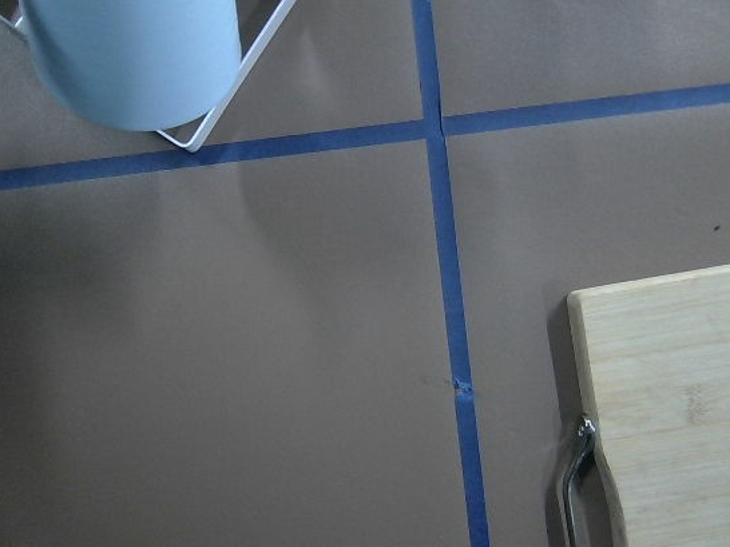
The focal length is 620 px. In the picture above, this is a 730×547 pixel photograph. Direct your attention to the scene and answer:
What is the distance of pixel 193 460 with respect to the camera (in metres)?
0.309

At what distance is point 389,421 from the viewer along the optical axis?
31.3cm

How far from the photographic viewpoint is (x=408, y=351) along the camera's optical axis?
0.313 metres

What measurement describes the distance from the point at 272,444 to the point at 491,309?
0.130 metres

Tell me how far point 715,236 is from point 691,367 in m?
0.068

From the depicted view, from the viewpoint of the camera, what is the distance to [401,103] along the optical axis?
0.314 meters

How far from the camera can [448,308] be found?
0.314 metres

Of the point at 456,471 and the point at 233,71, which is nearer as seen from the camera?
the point at 233,71

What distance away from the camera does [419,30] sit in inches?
12.38

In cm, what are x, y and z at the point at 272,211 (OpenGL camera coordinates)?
(-4.7, 3.1, -31.2)

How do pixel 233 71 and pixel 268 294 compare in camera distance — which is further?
pixel 268 294

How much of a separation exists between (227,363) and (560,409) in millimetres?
169

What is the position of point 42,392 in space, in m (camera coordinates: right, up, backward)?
(-0.163, -0.060, -0.307)

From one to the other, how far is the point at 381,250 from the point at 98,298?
0.474 ft

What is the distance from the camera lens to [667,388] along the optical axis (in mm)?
300

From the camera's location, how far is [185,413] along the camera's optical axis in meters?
0.309

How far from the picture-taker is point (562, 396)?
0.315 m

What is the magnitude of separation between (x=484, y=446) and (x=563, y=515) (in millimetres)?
53

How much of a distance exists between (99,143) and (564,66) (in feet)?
0.772

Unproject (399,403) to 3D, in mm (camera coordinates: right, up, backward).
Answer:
(17, -66, -313)

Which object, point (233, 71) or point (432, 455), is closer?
point (233, 71)
